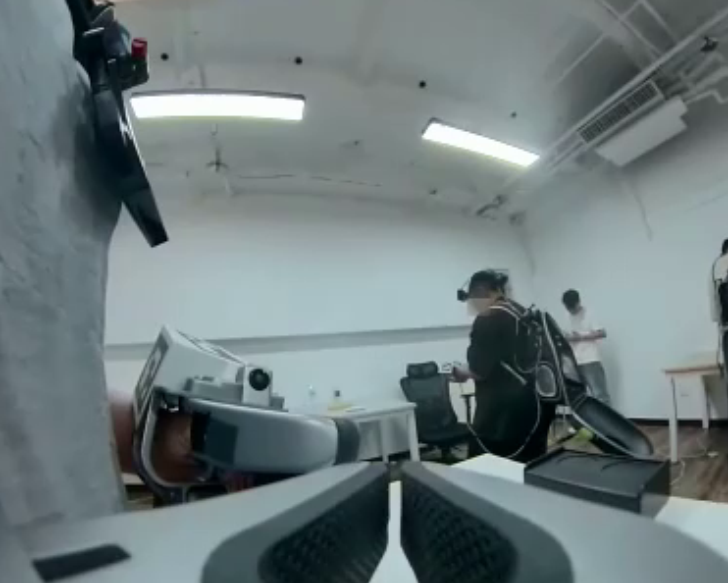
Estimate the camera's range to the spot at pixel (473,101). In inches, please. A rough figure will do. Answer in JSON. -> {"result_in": 98}
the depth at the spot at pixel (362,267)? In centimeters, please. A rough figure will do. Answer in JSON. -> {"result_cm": 330}
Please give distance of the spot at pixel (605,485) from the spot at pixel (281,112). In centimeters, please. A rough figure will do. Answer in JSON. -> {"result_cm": 242}
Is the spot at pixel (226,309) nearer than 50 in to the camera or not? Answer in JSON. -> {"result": false}
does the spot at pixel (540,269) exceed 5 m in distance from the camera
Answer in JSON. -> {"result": false}
